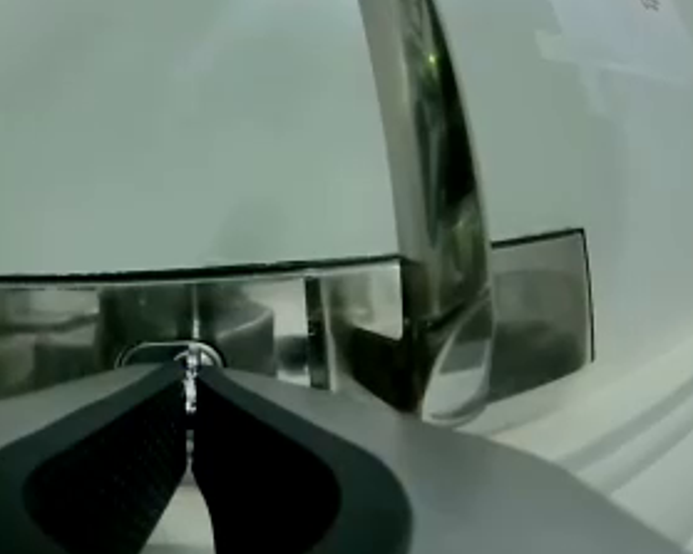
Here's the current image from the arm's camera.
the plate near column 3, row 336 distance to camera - 10.7 centimeters.
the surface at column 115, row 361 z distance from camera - 12.4 centimeters.
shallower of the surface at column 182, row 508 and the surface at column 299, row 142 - The surface at column 182, row 508.
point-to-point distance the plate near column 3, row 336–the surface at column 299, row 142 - 14.8 centimeters.
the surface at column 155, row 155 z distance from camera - 13.3 centimeters.
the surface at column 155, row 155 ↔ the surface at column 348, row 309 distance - 10.0 centimeters.
